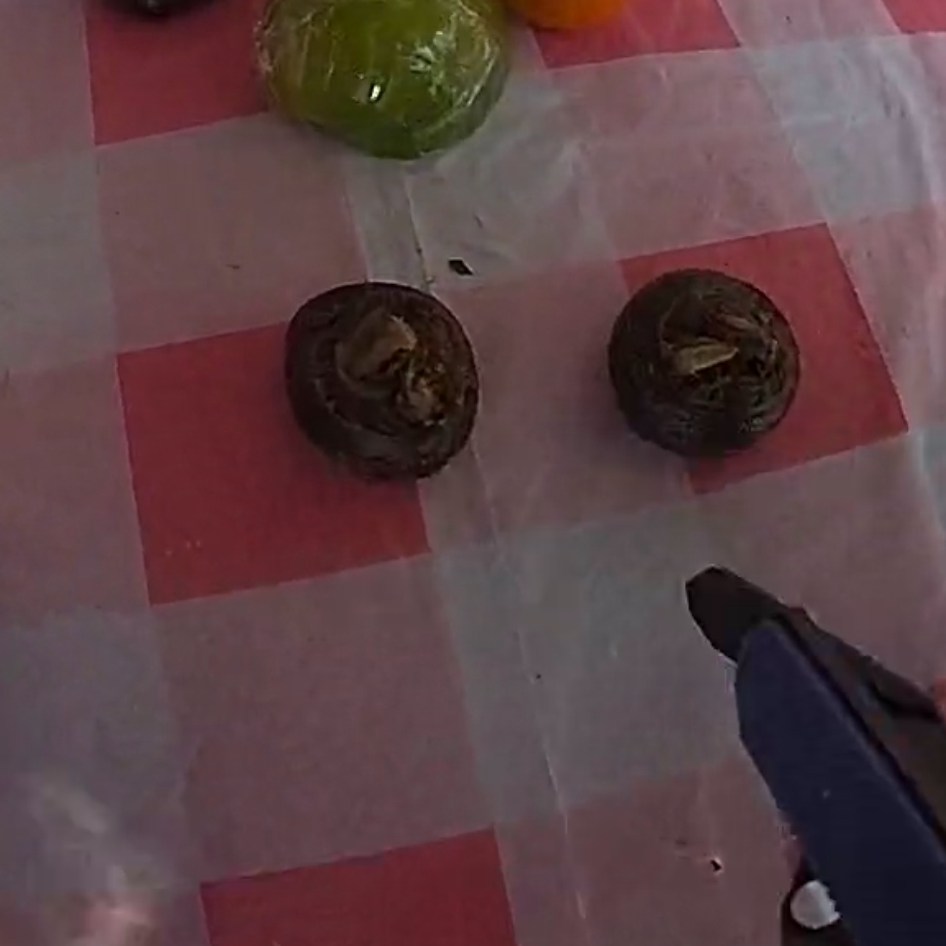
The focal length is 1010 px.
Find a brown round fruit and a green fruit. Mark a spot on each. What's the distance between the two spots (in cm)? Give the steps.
Brown round fruit: pixel (381, 364), depth ≈ 18.9 cm
Green fruit: pixel (381, 46), depth ≈ 21.3 cm
Difference in the image plane ≈ 6.8 cm
Depth difference = 21.3 - 18.9 = 2.4 cm
Total distance = sqrt(difference in the image plane^2 + depth difference^2) = sqrt(6.8^2 + 2.4^2) = 7.2 cm
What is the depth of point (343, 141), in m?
0.23
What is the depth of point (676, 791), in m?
0.17
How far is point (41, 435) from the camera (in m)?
0.21
